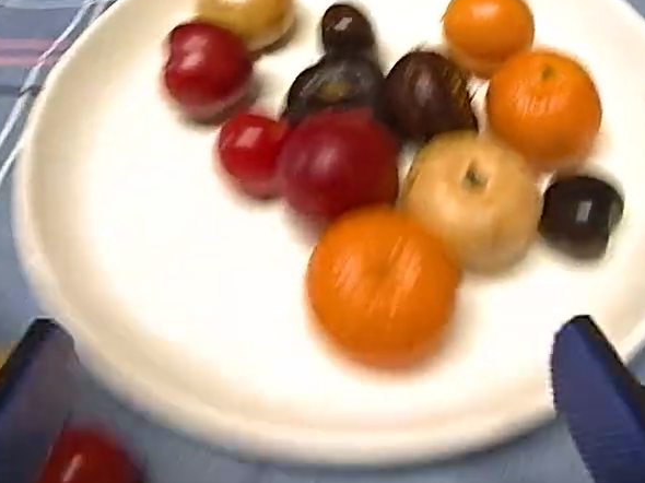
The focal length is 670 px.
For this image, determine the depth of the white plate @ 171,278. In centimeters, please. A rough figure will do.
It's 23 cm away.
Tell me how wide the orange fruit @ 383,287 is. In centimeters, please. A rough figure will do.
Approximately 4 cm.
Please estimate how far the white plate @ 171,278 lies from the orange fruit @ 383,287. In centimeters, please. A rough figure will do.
Roughly 9 cm in a straight line.
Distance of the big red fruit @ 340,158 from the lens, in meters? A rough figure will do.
Somewhere near 0.21 m.
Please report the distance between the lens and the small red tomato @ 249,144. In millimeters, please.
Roughly 232 mm.
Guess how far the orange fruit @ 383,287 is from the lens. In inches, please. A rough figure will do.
Approximately 7 in.
